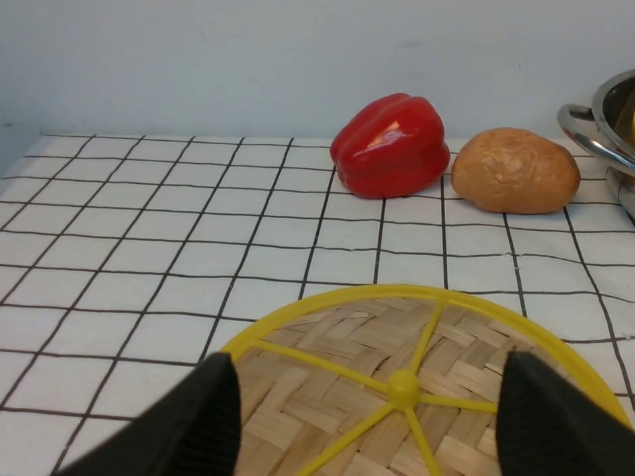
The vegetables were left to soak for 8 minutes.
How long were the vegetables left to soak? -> 8 minutes
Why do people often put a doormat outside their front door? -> So that people can wipe dirt off their shoes before going inside.
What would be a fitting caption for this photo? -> Kitchen items laid out on a grid-patterned surface.
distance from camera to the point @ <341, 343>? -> 13.3 inches
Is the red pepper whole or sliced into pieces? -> The red pepper looks whole.
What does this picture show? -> A round woven item with yellow trim, a red pepper, a lumpy tan-brown item and part of a shiny metal container sit on a white surface with a black grid.
